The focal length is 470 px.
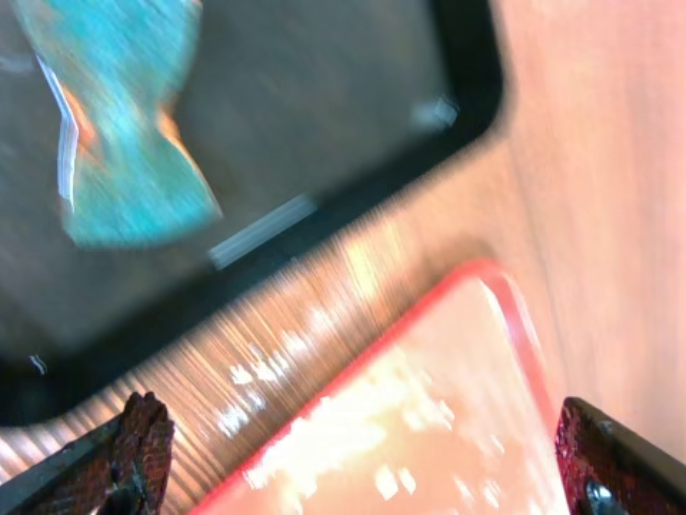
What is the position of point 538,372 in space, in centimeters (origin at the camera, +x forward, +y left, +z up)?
(38.0, -16.4, -9.6)

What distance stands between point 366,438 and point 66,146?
0.24 metres

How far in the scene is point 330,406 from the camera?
288mm

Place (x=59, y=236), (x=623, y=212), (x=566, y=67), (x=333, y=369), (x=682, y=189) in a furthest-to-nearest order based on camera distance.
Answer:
(x=682, y=189), (x=623, y=212), (x=566, y=67), (x=333, y=369), (x=59, y=236)

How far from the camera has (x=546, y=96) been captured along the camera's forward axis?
0.991 feet

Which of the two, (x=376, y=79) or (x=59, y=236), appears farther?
(x=376, y=79)

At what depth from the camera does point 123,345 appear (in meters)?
0.20

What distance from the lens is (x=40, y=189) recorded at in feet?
0.60

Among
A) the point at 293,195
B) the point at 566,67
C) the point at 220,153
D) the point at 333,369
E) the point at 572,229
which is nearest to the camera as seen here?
the point at 220,153

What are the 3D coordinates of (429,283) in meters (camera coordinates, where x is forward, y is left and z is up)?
(0.301, -0.057, -0.017)

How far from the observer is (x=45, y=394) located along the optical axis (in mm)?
190

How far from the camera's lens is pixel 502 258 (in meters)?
0.33

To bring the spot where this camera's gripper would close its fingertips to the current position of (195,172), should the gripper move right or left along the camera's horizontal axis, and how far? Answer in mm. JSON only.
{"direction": "left", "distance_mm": 61}

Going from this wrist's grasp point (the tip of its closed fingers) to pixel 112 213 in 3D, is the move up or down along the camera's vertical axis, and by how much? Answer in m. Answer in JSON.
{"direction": "up", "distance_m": 0.050}

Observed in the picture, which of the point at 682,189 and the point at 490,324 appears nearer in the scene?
the point at 490,324

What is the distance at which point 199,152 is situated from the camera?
0.676 feet

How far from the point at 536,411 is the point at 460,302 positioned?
0.554 feet

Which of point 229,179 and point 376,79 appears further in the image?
point 376,79

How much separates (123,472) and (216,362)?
16.7 centimetres

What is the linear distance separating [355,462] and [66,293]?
210 mm

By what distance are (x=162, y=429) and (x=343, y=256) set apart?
176mm

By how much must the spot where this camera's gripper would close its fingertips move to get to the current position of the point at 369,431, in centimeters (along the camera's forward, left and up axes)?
(21.6, -1.5, -8.3)

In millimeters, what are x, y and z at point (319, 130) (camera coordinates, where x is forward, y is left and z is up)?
(229, 11, 62)

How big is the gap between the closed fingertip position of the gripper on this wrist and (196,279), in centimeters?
14.8

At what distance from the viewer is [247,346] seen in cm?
24.9

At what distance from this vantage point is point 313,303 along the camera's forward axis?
0.855 ft

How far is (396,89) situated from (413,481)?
0.927 ft
